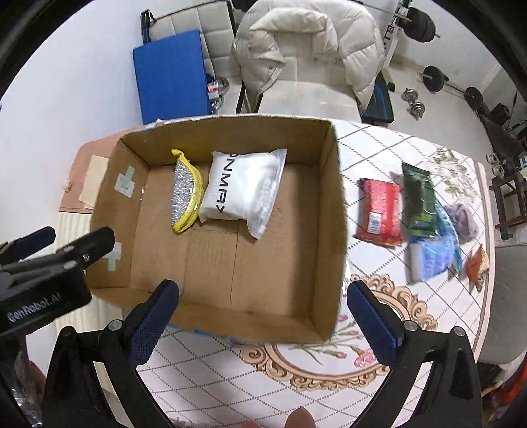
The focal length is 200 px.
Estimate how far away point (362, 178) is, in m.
0.299
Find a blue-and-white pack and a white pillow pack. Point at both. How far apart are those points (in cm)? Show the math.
Blue-and-white pack: pixel (430, 257), depth ≈ 23.0 cm
White pillow pack: pixel (244, 191), depth ≈ 25.2 cm
Difference in the image plane ≈ 29.7 cm
Depth difference = 25.2 - 23.0 = 2.2 cm
Straight-line distance = sqrt(difference in the image plane^2 + depth difference^2) = sqrt(29.7^2 + 2.2^2) = 29.8 cm
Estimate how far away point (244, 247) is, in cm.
29.4
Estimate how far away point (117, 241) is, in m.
0.275
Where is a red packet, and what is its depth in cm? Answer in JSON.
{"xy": [379, 214], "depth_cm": 26.0}
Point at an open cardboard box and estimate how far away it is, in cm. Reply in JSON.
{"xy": [333, 211], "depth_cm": 21.7}
